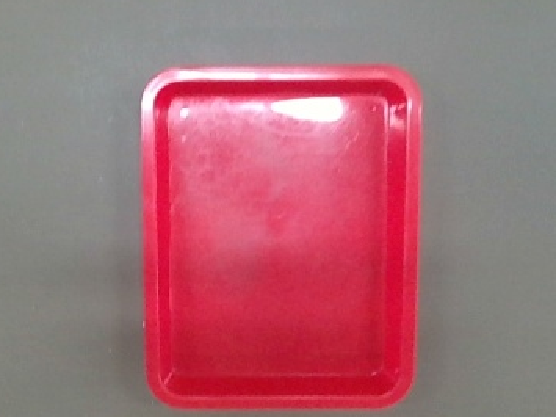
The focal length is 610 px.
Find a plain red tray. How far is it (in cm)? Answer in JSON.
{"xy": [284, 170], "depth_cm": 60.5}
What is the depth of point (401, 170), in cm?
58.7
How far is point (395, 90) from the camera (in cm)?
57.3
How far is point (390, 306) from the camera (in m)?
0.609
